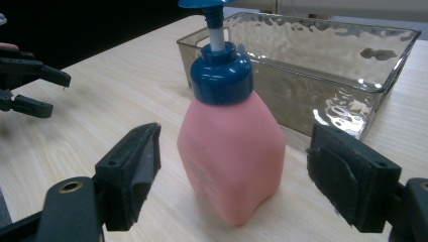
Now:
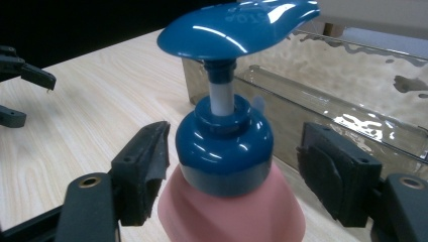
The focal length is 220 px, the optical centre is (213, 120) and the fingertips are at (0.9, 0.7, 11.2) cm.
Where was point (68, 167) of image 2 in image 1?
[92, 146]
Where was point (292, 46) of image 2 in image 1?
[273, 31]
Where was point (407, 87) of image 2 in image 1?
[370, 53]
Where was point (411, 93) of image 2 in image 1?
[373, 58]
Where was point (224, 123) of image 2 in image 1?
[221, 53]
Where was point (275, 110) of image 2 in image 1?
[261, 77]
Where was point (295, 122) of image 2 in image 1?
[277, 82]
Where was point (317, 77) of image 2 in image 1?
[296, 54]
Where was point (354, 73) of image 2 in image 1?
[325, 46]
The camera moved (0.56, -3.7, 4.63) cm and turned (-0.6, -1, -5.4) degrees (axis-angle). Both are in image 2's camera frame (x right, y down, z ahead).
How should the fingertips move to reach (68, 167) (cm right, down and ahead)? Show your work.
In image 1: (92, 146)
Lens distortion: small
Corrected for the turn = (92, 146) rotated by (0.6, 1, 5.4) degrees = (95, 132)
Parallax in y = 132 - 167 = -35 px
Pixels from centre = 132 - 120 = 12 px
Depth = (focal length × move down - pixels from centre × move ahead) / parallax = (220 × (-3.7) - 12 × 4.63) / (-35) = (-814 - 55.56) / (-35) = -869.56 / (-35) = 24.8 cm
Right of the camera ≈ -16.5 cm
Down from the camera ≈ 5.4 cm
From the fingertips = (right, down, depth) - fingertips = (-16.5, 5.4, 24.8) - (0.9, 0.7, 11.2) = (-17.4, 4.7, 13.6) cm
If I closed now, would that point be between the fingertips? no
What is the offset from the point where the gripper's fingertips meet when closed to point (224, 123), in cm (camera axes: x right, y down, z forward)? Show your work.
In image 1: (221, 53)
Lens distortion: small
Corrected for the turn = (221, 53) rotated by (0.6, 1, 5.4) degrees = (231, 52)
Parallax in y = 52 - 123 = -71 px
Pixels from centre = 52 - 120 = -68 px
Depth = (focal length × move down - pixels from centre × move ahead) / parallax = (220 × (-3.7) - (-68) × 4.63) / (-71) = (-814 - (-314.84)) / (-71) = -499.16 / (-71) = 7.0 cm
Right of the camera = (x - centre x) × depth / focal length = (224 - 213) × 7.0 / 220 = 0.3 cm
Down from the camera = (y - centre y) × depth / focal length = (123 - 120) × 7.0 / 220 = 0.1 cm
From the fingertips = (right, down, depth) - fingertips = (0.3, 0.1, 7.0) - (0.9, 0.7, 11.2) = (-0.6, -0.6, -4.2) cm
If I closed now, would that point be between the fingertips? no
